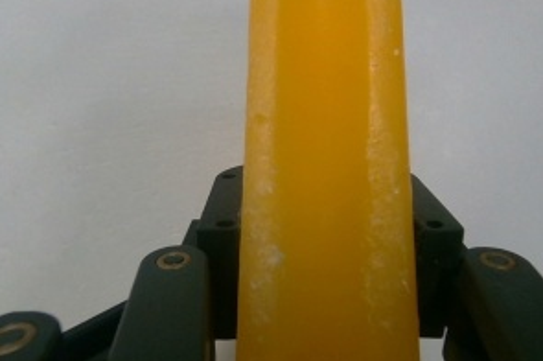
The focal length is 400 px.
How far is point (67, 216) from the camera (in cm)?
13.7
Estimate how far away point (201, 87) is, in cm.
15.2
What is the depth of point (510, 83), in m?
0.166
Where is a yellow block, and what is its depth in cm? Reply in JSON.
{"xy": [328, 334], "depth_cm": 6.6}
